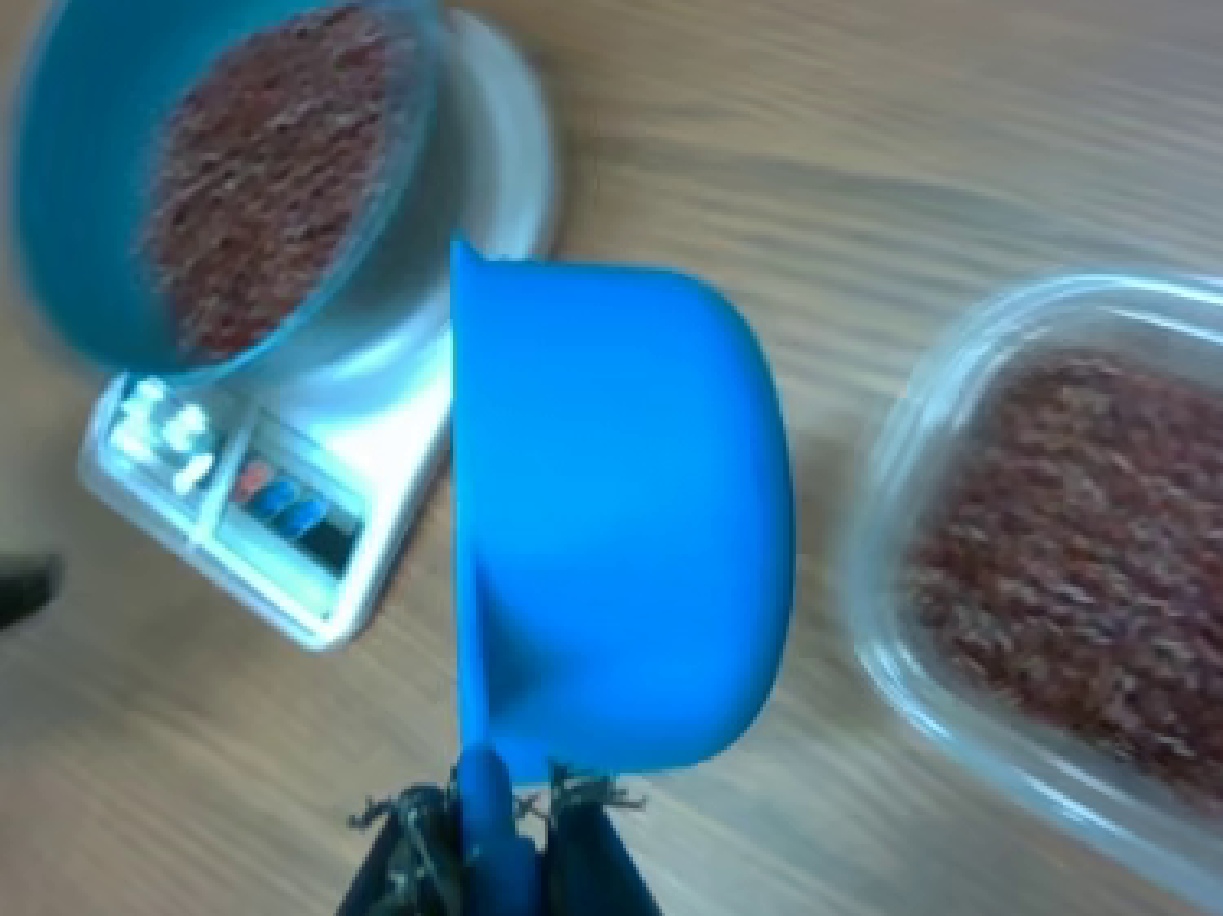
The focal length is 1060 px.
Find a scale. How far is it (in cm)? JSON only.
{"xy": [269, 474], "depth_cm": 39.6}
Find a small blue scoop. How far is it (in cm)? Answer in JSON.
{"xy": [624, 493], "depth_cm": 9.9}
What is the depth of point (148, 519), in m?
0.45
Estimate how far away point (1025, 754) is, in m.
0.23
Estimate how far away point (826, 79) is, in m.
0.34
